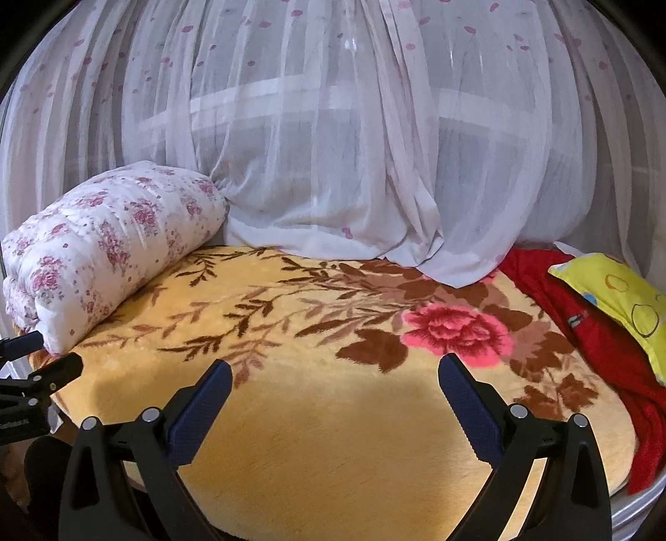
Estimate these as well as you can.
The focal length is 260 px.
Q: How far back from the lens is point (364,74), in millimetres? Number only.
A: 433
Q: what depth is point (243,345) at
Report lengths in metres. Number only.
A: 0.363
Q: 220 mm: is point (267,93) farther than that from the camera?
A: yes
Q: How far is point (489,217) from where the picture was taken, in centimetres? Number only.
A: 51.2
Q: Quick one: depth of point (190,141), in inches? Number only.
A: 24.7
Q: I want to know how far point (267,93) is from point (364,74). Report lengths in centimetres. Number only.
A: 27.1
